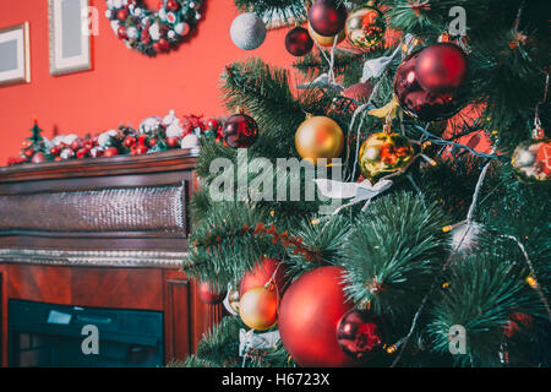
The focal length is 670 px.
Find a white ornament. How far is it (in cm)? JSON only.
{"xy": [247, 31], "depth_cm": 120.1}
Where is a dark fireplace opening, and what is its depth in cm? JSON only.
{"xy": [83, 336], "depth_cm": 234.4}
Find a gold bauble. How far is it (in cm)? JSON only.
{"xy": [385, 154], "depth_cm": 99.3}
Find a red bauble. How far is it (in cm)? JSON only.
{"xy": [315, 319], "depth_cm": 93.3}
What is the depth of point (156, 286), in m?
2.11
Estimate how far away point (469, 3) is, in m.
0.93
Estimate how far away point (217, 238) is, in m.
0.98
